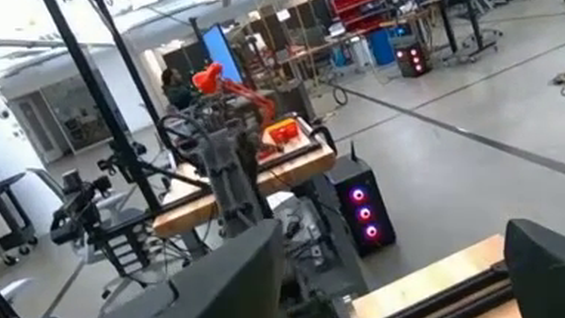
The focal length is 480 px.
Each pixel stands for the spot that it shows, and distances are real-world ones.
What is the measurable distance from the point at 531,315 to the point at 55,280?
191.41 inches

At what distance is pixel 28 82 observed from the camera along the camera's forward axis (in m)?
5.54

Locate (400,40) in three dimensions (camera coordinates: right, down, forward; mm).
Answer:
(1500, -1506, 5958)

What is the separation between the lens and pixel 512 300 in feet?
2.34

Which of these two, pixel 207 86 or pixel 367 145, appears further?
pixel 367 145

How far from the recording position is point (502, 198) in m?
2.64

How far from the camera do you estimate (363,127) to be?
5.13 meters

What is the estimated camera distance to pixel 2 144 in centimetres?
553.8

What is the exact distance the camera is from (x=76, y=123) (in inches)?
222.89

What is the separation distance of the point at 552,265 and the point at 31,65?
614.5 cm

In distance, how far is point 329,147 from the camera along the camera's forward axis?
202.0cm

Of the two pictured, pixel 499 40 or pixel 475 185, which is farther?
pixel 499 40

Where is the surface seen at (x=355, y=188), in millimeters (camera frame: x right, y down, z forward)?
(404, 161, 2597)

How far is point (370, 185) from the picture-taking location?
260.3 cm

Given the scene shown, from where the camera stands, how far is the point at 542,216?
7.603 ft

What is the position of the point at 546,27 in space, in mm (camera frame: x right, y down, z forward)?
(3220, -1616, 5447)

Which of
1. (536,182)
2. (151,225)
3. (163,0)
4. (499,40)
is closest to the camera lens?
(151,225)

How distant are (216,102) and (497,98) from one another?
115.20 inches

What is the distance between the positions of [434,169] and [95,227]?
2326 mm

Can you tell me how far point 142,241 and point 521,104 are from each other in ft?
10.84

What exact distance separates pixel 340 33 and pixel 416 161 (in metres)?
2.73

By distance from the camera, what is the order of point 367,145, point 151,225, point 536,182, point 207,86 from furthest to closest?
point 367,145
point 536,182
point 207,86
point 151,225

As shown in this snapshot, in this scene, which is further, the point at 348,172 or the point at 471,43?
the point at 471,43
